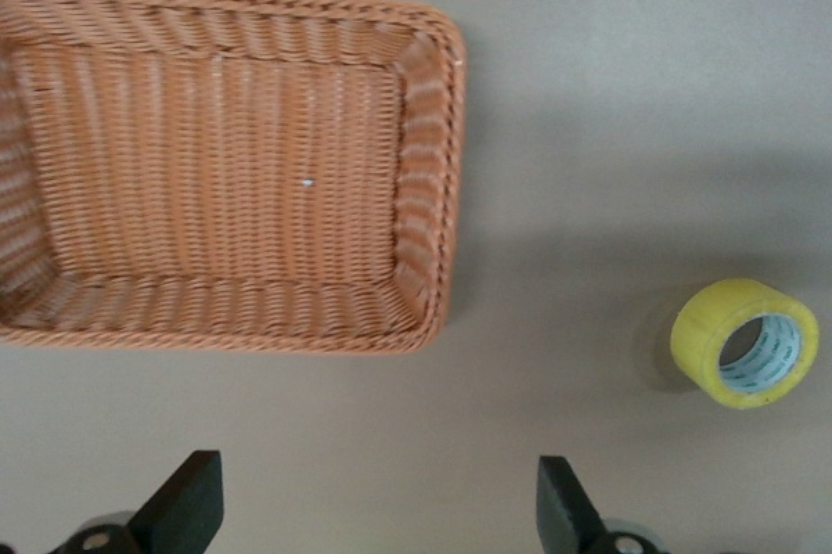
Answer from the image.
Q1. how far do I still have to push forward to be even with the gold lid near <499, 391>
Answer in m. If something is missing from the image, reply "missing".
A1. missing

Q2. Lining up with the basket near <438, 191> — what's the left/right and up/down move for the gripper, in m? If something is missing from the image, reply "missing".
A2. right by 0.027 meters; up by 0.106 meters

